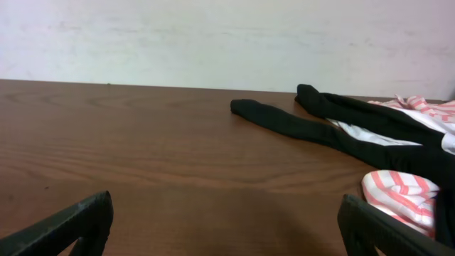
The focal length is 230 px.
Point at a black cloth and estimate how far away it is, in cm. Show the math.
Position in the image: (386, 121)
Opposite edges: (365, 128), (372, 105)
Size in the image = √((372 − 365)² + (128 − 105)²) = 24 px
Actual size ≈ 4.5 cm
Distance = focal length × actual size ÷ size in the image = 230 × 4.5 ÷ 24 = 43.1 cm
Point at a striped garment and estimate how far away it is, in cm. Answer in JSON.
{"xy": [399, 192], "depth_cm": 27.3}
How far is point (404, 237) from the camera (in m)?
0.063
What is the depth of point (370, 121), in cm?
41.5
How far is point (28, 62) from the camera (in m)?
0.596
